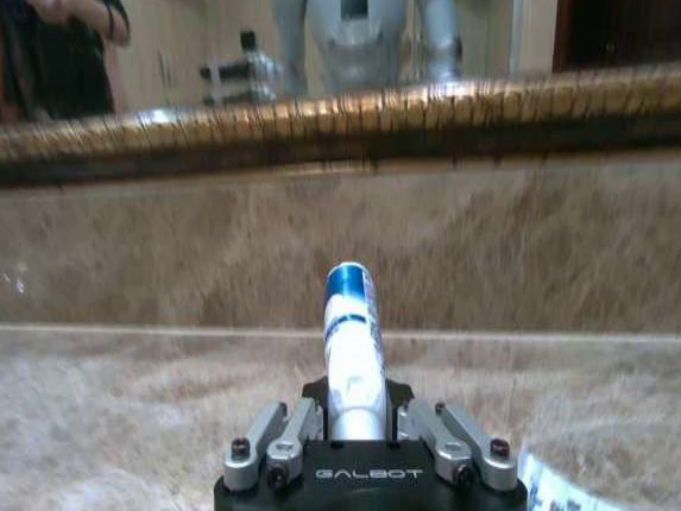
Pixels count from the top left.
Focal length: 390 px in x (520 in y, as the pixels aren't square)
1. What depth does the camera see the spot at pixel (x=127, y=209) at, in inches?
Around 16 in.
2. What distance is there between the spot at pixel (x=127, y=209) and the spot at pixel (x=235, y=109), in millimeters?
Around 155 mm.
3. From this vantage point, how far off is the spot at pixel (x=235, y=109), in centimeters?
Around 37 cm.
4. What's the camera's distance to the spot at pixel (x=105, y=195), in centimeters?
Around 42 cm.
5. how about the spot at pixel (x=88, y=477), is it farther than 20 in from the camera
Nope.
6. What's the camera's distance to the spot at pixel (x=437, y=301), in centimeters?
Around 37 cm.
